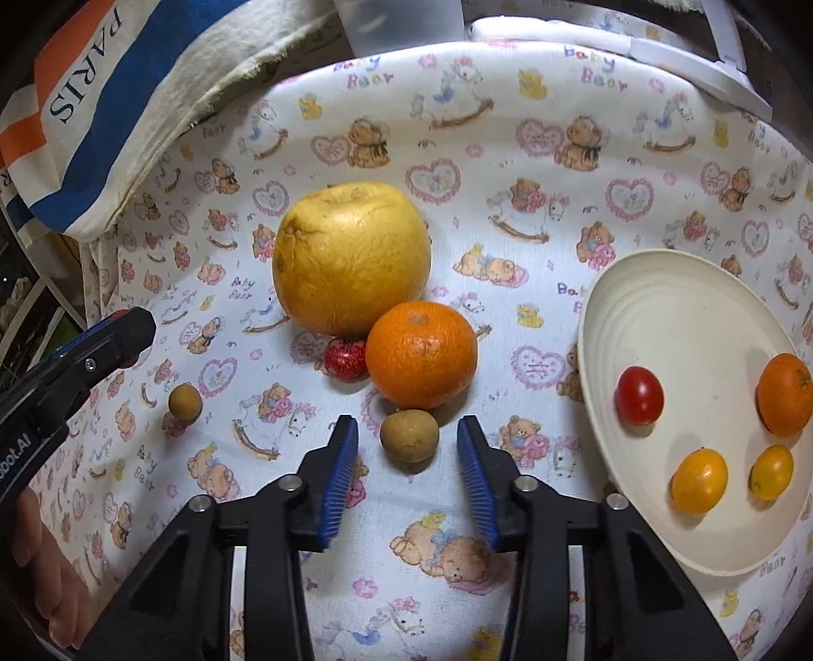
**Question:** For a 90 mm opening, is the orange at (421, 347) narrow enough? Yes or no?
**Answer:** yes

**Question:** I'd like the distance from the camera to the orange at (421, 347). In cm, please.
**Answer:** 12 cm

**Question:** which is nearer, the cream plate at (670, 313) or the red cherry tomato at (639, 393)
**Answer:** the red cherry tomato

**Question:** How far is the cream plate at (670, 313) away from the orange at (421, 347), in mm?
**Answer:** 161 mm

